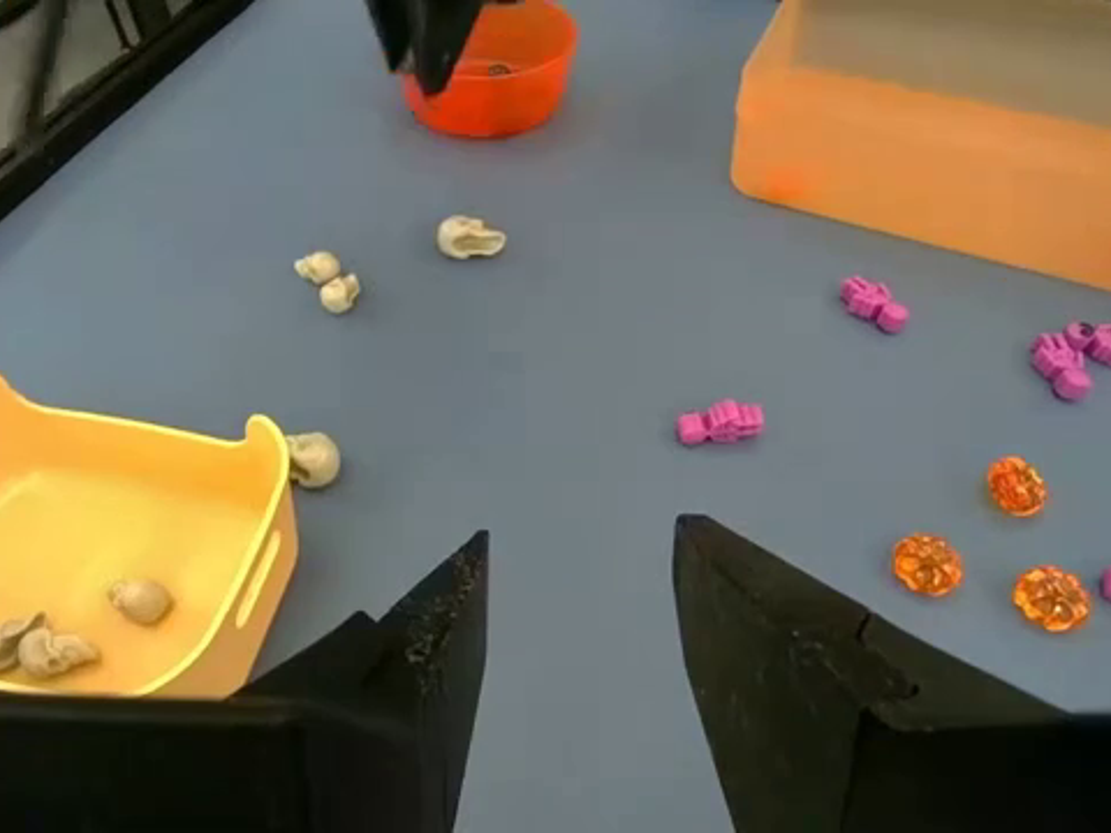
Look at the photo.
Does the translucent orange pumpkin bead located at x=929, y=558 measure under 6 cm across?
yes
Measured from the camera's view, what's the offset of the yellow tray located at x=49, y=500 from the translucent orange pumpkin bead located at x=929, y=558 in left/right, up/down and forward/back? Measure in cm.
34.3 cm left / 1.9 cm up / 2.2 cm forward
